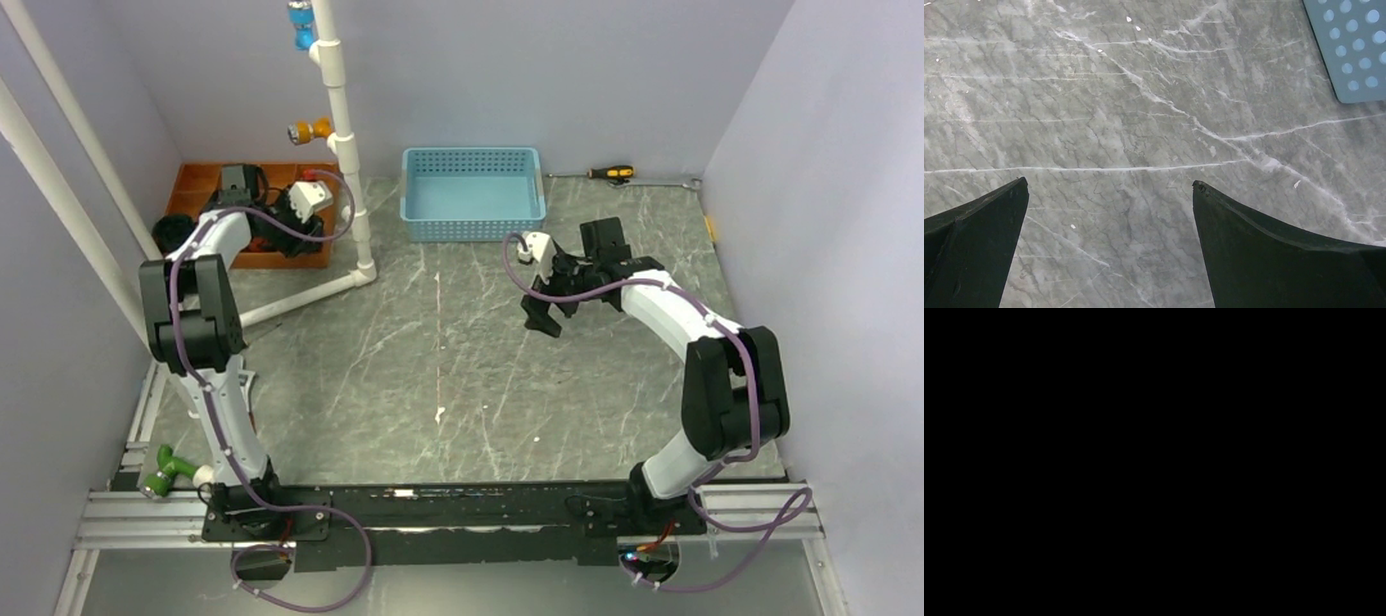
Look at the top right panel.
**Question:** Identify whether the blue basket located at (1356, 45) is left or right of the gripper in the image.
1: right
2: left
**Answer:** 1: right

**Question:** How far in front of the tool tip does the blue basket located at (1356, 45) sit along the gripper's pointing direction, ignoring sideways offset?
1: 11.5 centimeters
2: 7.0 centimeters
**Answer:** 1: 11.5 centimeters

